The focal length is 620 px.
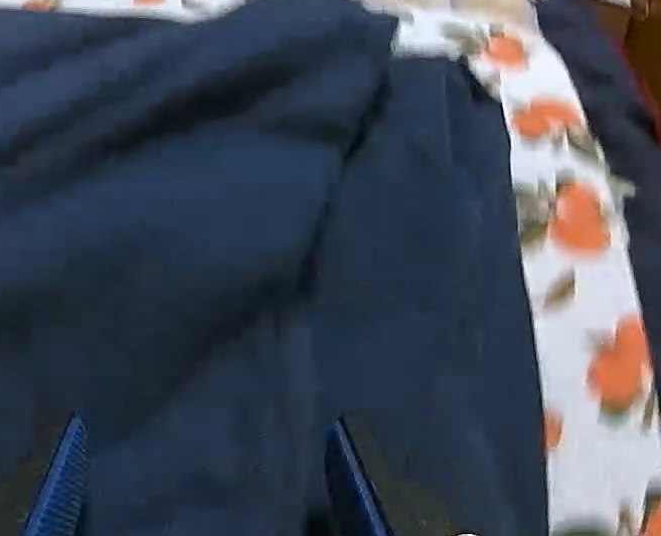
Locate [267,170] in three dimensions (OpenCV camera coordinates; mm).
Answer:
(-22, -34, 216)

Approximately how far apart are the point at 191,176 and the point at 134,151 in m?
0.026

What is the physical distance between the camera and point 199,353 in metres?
0.168

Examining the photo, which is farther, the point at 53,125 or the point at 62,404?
the point at 53,125

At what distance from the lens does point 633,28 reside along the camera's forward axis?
5.519ft

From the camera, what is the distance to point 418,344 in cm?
18.4

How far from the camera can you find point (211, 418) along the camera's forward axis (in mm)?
156

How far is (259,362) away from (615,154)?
66.3 centimetres

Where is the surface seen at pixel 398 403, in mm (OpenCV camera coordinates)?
(19, 37, 169)

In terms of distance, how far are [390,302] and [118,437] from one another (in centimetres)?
9.0

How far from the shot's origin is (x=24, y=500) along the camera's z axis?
8.4 cm

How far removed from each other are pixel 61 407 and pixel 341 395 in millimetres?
75

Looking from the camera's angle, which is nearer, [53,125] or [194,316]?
[194,316]

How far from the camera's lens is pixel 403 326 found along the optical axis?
18.8cm

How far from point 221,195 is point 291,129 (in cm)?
4.6

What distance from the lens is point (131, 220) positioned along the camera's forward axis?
0.623 ft

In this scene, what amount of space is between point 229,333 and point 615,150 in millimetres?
670

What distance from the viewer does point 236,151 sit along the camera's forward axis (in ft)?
0.726

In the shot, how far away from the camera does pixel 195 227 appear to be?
191 mm

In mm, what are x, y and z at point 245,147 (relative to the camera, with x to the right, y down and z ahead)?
(-30, -44, 224)
